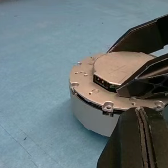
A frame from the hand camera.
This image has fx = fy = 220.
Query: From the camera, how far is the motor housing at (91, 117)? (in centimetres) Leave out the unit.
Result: 16.4
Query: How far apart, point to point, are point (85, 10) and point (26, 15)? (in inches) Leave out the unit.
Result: 4.3
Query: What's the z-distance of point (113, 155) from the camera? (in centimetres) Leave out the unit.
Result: 6.9
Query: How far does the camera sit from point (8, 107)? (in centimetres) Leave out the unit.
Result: 22.0
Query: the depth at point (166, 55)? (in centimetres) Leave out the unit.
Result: 13.6
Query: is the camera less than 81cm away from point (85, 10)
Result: yes
